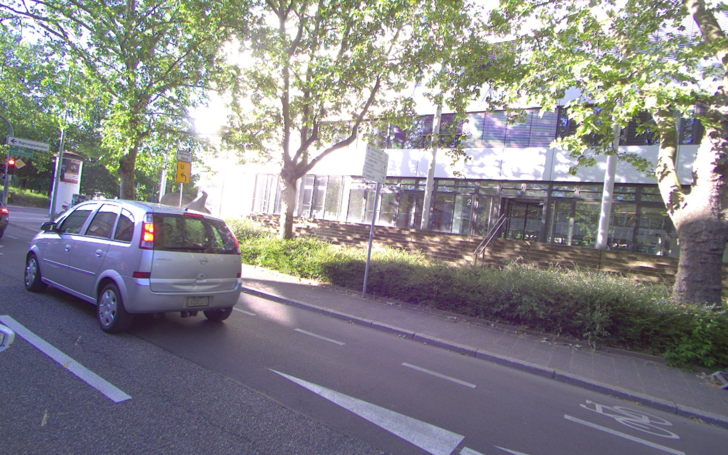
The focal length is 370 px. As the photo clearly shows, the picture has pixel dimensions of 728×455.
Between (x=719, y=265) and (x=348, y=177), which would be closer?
(x=719, y=265)

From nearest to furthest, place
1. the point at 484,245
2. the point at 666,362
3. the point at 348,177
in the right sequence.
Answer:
the point at 666,362, the point at 484,245, the point at 348,177

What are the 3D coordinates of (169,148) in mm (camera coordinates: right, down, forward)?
(-10909, -4807, 20839)

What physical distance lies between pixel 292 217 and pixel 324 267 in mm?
2486

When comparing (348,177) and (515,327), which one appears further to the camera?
(348,177)

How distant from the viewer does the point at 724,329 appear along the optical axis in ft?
20.2

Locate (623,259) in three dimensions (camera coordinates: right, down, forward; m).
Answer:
(9.42, 0.77, 13.67)

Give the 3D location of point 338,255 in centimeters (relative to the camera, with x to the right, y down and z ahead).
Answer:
(-79, 49, 1077)

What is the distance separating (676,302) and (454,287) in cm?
407

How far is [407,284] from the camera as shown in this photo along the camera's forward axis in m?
9.16

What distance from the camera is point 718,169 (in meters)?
6.55

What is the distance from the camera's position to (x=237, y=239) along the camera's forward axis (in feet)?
17.5

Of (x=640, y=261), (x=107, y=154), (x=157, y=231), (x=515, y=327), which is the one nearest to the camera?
(x=157, y=231)

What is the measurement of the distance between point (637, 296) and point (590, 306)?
2.60ft

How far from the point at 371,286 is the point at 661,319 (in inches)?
228

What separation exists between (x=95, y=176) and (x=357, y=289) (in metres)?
47.2

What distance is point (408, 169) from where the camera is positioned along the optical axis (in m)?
23.3

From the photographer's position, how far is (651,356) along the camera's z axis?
6.38 metres

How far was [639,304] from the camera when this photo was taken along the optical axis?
674 centimetres

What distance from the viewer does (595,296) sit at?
22.9 ft

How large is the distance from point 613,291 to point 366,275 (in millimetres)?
5232

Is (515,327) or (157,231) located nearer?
(157,231)

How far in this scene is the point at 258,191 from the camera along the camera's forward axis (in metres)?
31.2
